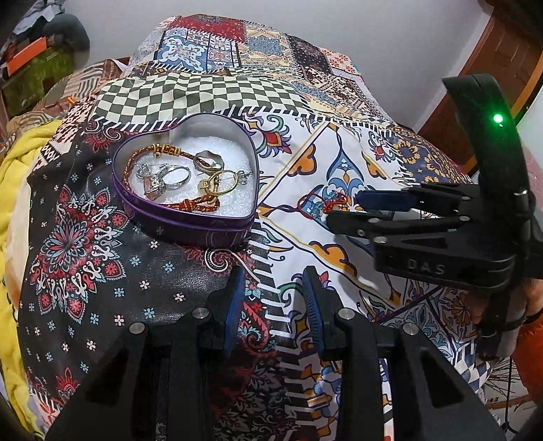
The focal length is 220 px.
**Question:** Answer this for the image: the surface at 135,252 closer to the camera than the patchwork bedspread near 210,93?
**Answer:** yes

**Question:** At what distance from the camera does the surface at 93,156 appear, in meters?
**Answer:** I'd say 0.126 meters.

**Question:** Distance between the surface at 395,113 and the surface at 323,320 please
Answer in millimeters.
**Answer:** 2295 millimeters or so.

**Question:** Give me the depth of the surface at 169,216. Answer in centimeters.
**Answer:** 10.8 centimeters from the camera.

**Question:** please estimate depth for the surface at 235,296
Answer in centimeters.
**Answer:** Approximately 9.1 centimeters.

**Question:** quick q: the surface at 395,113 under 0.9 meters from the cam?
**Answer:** no

